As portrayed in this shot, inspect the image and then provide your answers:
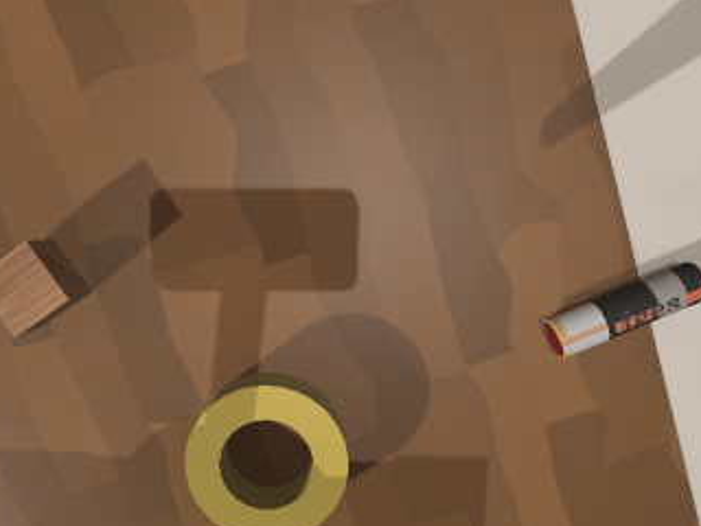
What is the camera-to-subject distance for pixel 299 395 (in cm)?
21.1

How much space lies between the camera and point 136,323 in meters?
0.225

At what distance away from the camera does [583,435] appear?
23.7 centimetres

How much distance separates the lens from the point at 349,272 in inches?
8.99

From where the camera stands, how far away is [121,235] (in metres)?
0.223

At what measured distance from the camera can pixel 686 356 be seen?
23.8 cm
